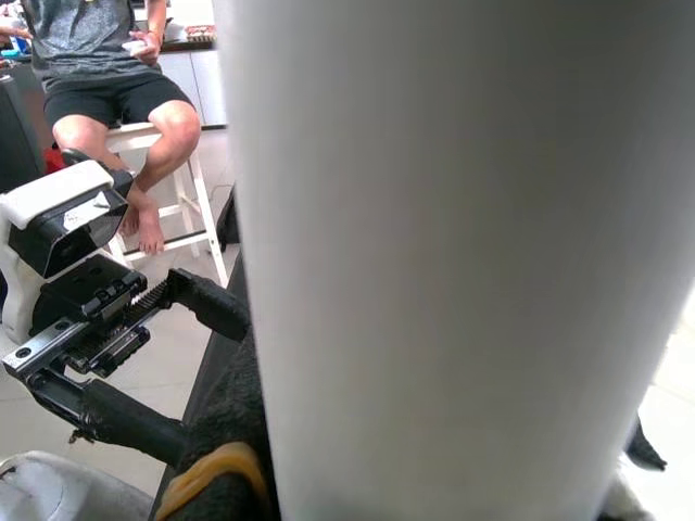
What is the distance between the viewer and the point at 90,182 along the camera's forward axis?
7.30 inches

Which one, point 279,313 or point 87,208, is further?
point 87,208

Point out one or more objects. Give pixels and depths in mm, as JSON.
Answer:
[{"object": "pole", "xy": [434, 249], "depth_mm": 47}]

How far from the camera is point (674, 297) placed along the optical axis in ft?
0.17

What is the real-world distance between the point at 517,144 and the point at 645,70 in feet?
0.04

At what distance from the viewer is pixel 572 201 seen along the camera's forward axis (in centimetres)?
4.4

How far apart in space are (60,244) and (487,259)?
0.19 m

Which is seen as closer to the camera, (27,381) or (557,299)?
(557,299)

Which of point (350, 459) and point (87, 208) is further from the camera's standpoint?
point (87, 208)

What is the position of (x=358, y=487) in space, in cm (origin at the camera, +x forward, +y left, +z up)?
(6.2, -0.2, -3.3)

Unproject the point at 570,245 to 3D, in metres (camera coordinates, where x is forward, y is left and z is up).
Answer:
(0.046, -0.023, 0.001)

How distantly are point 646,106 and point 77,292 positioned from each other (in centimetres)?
22.1

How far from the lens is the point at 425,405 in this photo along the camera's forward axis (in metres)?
0.06

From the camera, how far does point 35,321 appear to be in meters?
0.21

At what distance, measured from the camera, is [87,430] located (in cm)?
17.4

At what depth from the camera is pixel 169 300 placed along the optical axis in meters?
0.24

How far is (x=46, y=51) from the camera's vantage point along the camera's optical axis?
1.19 meters

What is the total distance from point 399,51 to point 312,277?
0.03 m
